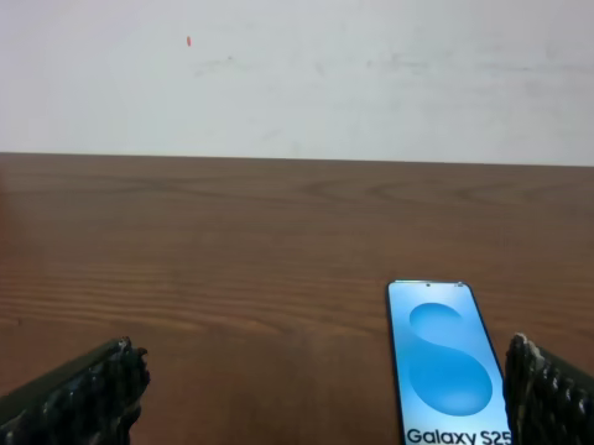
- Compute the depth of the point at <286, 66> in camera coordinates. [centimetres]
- 55.5 cm
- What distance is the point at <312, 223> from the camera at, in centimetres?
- 46.1 cm
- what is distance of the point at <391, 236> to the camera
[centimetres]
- 43.3 cm
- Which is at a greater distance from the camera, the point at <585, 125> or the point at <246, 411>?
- the point at <585, 125>
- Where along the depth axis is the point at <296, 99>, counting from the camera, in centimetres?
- 57.7 cm
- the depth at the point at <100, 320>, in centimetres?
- 34.4 cm
